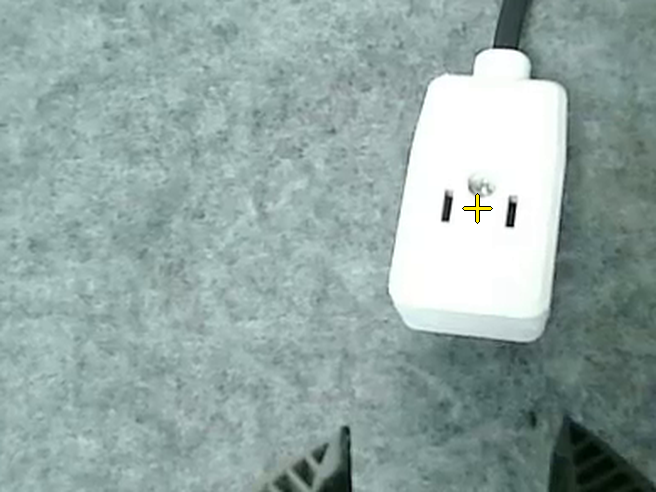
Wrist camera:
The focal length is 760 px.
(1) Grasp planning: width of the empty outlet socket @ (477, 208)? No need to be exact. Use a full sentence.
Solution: The physical width of the empty outlet socket @ (477, 208) comes out to 3 cm.
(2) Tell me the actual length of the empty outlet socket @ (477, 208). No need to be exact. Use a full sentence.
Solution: Lengthwise, the empty outlet socket @ (477, 208) comes in at around 6 cm.
